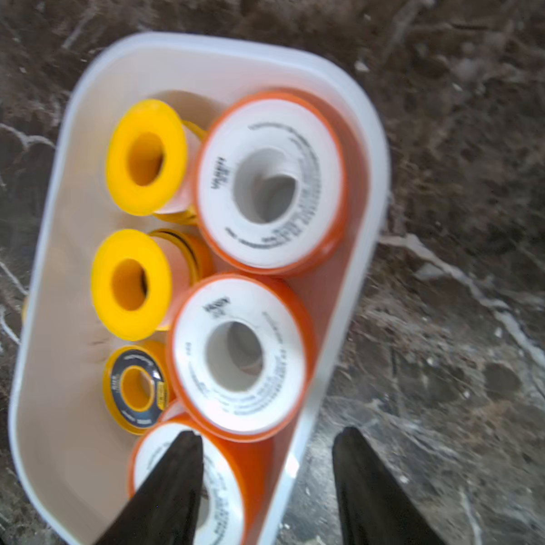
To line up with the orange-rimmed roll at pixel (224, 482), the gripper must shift left.
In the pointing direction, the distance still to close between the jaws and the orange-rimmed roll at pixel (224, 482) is 0.025 m.
